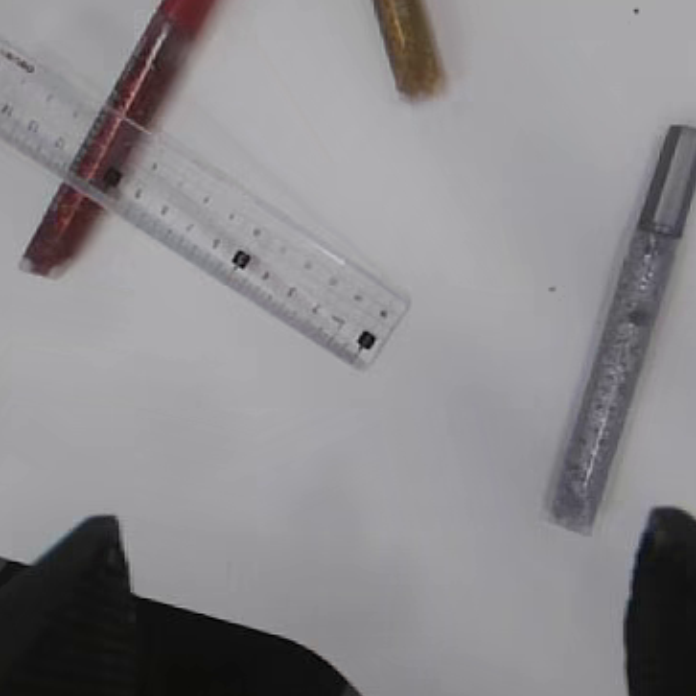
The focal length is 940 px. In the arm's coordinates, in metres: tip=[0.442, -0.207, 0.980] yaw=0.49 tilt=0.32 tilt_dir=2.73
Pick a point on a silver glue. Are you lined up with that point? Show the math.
Silver glue: at (629, 328)
Going straight down, the gripper lands at: (481, 317)
Error right in the image ≈ 0.046 m
Error up in the image ≈ -0.001 m
Image right, in the arm's axes = (cos(yaw), sin(yaw)) = (cos(0.49), sin(0.49)) = (0.882, 0.471)
Image up, in the arm's axes = (-sin(yaw), cos(yaw)) = (-0.471, 0.882)
Move = error right × image right + error up × image up = 0.046 × (0.882, 0.471) + (-0.001) × (-0.471, 0.882) = (0.041, 0.021) m
Target = tip + move = (0.442, -0.207) + (0.041, 0.021) = (0.483, -0.186) m
Distance to move = √(0.041² + 0.021²) = 0.046 m
Lined up (within 0.02 m)? 0.046 ≥ 0.02, so no
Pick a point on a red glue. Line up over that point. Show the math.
Red glue: at (133, 100)
Going straight down, the gripper lands at: (481, 317)
Error right in the image ≈ -0.115 m
Error up in the image ≈ 0.069 m
Image right, in the arm's axes = (cos(yaw), sin(yaw)) = (cos(0.49), sin(0.49)) = (0.882, 0.471)
Image up, in the arm's axes = (-sin(yaw), cos(yaw)) = (-0.471, 0.882)
Move = error right × image right + error up × image up = -0.115 × (0.882, 0.471) + 0.069 × (-0.471, 0.882) = (-0.134, 0.007) m
Target = tip + move = (0.442, -0.207) + (-0.134, 0.007) = (0.308, -0.200) m
Distance to move = √((-0.134)² + 0.007²) = 0.134 m
Already lined up (within 0.02 m)? 0.134 ≥ 0.02, so no
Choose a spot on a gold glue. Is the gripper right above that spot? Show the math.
Gold glue: at (397, 4)
Going straight down, the gripper lands at: (481, 317)
Error right in the image ≈ -0.027 m
Error up in the image ≈ 0.096 m
Image right, in the arm's axes = (cos(yaw), sin(yaw)) = (cos(0.49), sin(0.49)) = (0.882, 0.471)
Image up, in the arm's axes = (-sin(yaw), cos(yaw)) = (-0.471, 0.882)
Move = error right × image right + error up × image up = -0.027 × (0.882, 0.471) + 0.096 × (-0.471, 0.882) = (-0.069, 0.072) m
Target = tip + move = (0.442, -0.207) + (-0.069, 0.072) = (0.373, -0.135) m
Distance to move = √((-0.069)² + 0.072²) = 0.100 m
Lined up (within 0.02 m)? 0.100 ≥ 0.02, so no
